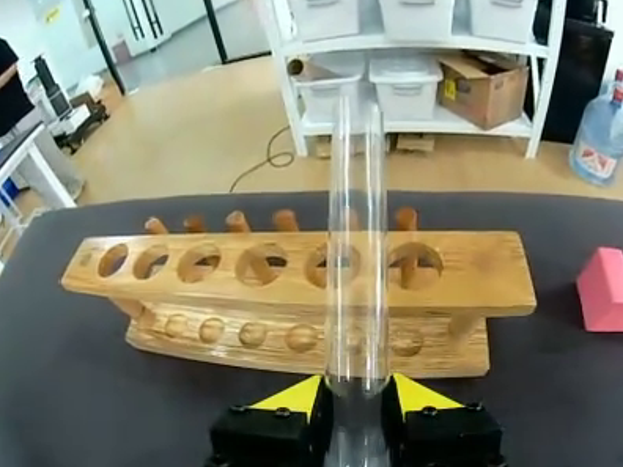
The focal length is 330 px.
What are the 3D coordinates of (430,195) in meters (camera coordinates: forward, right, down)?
(0.257, 0.095, -0.032)

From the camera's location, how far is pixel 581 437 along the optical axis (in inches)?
4.42

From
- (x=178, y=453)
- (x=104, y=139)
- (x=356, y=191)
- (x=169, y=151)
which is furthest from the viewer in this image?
(x=104, y=139)

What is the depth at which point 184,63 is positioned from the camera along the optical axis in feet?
10.91

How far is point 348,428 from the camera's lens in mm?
92

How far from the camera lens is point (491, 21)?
0.92 metres

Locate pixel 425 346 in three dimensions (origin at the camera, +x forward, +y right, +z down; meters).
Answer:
(0.162, 0.060, 0.060)

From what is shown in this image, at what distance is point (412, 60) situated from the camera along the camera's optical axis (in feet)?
4.30

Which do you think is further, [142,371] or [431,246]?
[142,371]

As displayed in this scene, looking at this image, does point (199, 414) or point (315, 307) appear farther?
point (199, 414)

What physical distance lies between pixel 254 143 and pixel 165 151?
2.382ft

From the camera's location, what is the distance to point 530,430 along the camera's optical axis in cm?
12.7

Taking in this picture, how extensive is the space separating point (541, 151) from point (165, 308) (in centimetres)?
175.1

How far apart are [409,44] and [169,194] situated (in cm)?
144.7

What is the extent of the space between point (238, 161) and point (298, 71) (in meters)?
0.70

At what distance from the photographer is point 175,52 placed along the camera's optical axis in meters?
3.24

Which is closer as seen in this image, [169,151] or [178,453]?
[178,453]

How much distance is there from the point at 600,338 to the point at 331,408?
7.27 inches

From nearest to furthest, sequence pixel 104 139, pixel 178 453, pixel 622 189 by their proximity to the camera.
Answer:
pixel 178 453
pixel 622 189
pixel 104 139

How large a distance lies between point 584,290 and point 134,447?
0.32m

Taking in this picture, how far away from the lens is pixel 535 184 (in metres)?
1.22

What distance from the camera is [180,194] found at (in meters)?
1.75

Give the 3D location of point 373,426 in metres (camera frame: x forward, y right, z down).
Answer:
(0.092, 0.018, 0.062)
